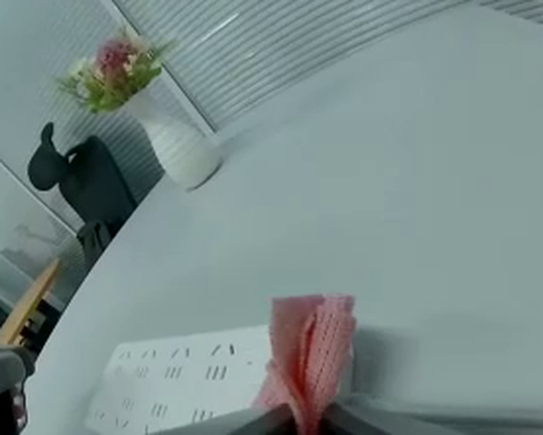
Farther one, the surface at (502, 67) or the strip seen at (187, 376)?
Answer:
the surface at (502, 67)
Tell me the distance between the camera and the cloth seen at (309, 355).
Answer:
roughly 94 mm
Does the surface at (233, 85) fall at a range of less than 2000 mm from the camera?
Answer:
yes
